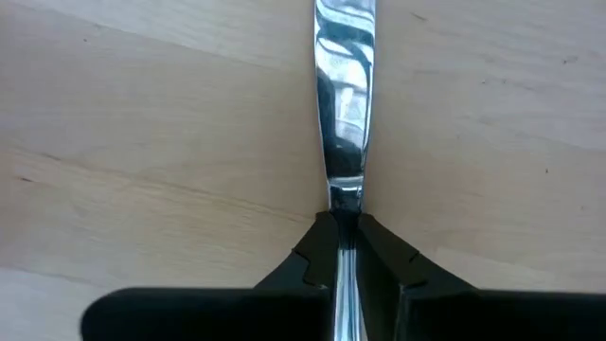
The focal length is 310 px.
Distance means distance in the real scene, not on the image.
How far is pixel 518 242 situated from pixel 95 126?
141mm

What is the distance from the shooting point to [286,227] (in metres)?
0.100

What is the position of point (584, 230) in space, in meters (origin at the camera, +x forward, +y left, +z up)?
(0.096, -0.089, -0.018)

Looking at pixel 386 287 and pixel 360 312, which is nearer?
pixel 386 287

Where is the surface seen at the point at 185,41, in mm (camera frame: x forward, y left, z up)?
(90, 36, 39)

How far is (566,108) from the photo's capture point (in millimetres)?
89

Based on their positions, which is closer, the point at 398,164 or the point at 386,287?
the point at 386,287

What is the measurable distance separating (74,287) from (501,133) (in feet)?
0.500

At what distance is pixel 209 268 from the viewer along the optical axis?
0.105 m

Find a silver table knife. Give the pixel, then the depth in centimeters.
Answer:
(343, 105), 8.8 centimeters

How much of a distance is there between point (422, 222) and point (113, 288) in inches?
4.31

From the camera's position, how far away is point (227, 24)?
0.291 feet

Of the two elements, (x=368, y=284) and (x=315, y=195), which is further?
(x=315, y=195)

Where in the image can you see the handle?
(346,203)

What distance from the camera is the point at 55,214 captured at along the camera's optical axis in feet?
0.338

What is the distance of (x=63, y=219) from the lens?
0.103m

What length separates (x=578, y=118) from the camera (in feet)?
0.294

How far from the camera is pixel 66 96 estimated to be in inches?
3.74
